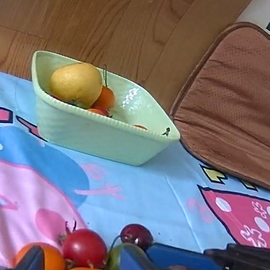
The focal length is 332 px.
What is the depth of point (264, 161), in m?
0.624
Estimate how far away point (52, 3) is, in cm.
43.3
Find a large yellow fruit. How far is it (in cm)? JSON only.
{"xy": [74, 84], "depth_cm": 38.5}
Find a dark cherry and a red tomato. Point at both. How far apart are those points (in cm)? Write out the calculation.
Dark cherry: pixel (136, 233), depth: about 26.1 cm
Red tomato: pixel (84, 248), depth: about 22.2 cm
Gap in the image plane: about 4.2 cm
Depth gap = 26.1 - 22.2 = 3.9 cm
Straight-line distance = sqrt(gap in the image plane^2 + depth gap^2) = sqrt(4.2^2 + 3.9^2) = 5.7 cm
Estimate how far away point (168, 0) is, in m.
0.443
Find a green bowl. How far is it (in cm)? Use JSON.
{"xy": [105, 138], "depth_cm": 34.2}
